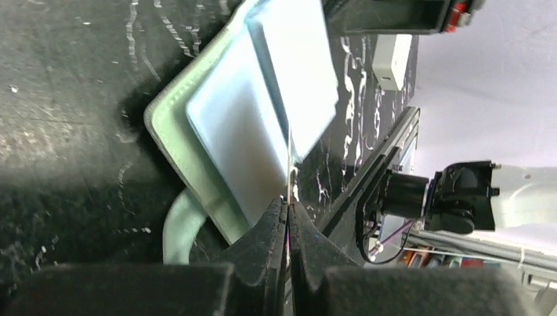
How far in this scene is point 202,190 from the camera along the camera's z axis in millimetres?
149

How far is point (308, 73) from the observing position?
205mm

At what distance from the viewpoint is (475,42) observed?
23.29 inches

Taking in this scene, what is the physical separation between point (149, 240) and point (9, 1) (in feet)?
0.288

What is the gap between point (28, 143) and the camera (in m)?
0.095

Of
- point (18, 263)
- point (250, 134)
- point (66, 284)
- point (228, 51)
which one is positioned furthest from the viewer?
point (250, 134)

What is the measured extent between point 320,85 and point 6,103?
167mm

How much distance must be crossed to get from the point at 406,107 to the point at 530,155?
253mm

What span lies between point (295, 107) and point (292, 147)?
0.080ft

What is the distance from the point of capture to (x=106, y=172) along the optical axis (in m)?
0.116

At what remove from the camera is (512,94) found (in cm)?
59.5

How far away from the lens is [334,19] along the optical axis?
0.218 meters

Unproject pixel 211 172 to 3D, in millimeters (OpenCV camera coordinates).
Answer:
(-30, 6, 153)

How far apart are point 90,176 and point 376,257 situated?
492 mm

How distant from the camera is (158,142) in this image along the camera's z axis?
12.5cm

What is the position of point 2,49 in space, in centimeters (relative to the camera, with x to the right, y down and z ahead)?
(-6.9, -2.7, 8.7)

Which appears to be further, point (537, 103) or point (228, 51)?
point (537, 103)

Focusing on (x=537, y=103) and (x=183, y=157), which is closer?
(x=183, y=157)

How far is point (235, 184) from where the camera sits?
0.526 feet

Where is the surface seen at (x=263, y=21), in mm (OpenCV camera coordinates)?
(-7, -65, 162)

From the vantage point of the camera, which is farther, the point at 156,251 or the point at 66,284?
the point at 156,251

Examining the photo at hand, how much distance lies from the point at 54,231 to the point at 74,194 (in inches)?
0.47

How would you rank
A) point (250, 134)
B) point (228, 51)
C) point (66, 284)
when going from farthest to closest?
point (250, 134) > point (228, 51) > point (66, 284)
